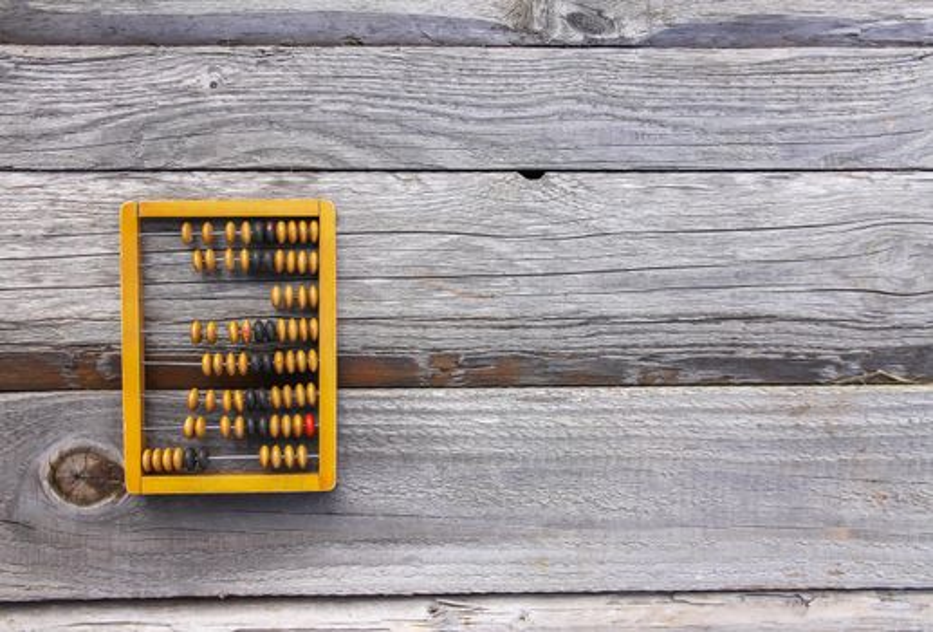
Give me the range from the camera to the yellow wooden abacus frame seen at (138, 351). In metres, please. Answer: Somewhere near 0.864 m.
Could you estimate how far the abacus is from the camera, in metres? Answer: 0.881 m from the camera.
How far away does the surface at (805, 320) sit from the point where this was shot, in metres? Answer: 0.896 m from the camera.
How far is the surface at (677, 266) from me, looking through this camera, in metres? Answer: Estimated at 0.893 m.
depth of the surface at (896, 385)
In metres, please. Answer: Approximately 0.901 m.
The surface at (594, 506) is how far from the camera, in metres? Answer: The camera is 0.895 m from the surface at (594, 506).
